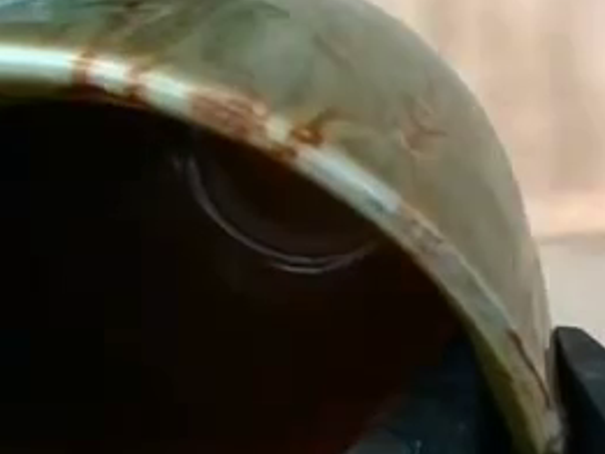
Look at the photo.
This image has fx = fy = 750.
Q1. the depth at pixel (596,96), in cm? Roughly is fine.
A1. Roughly 42 cm.

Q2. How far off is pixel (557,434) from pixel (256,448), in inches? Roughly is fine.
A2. Roughly 3 in.

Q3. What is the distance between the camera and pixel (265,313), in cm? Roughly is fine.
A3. Roughly 15 cm.

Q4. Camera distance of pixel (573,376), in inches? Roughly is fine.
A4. Roughly 3 in.

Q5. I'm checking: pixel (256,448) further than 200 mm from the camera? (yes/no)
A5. No.

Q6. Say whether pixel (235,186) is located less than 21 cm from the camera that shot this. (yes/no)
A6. Yes.

